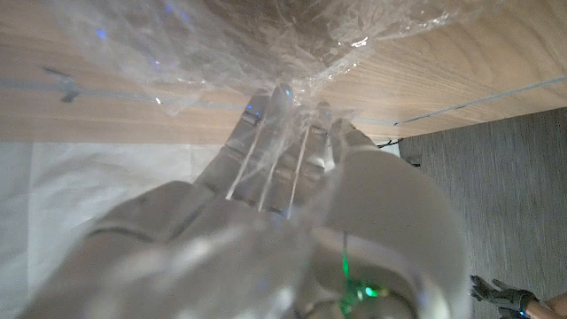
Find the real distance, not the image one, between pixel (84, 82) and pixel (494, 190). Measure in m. 1.90
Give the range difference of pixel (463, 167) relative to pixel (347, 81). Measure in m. 1.23
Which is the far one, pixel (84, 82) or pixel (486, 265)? pixel (486, 265)
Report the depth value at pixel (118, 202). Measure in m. 0.37
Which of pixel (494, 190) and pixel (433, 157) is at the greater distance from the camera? pixel (433, 157)
